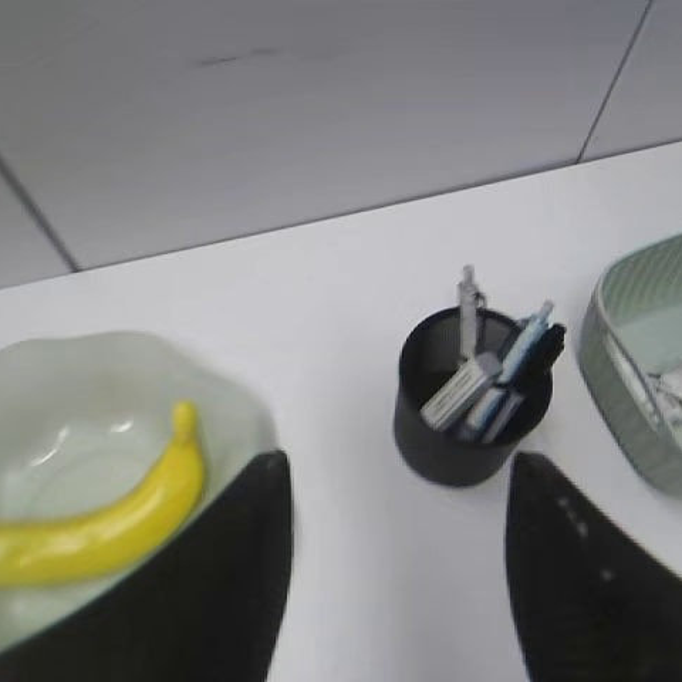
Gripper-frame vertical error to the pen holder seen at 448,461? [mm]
142 mm down
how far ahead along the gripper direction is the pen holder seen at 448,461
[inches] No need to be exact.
9 in
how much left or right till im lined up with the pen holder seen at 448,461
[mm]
32 mm to the right
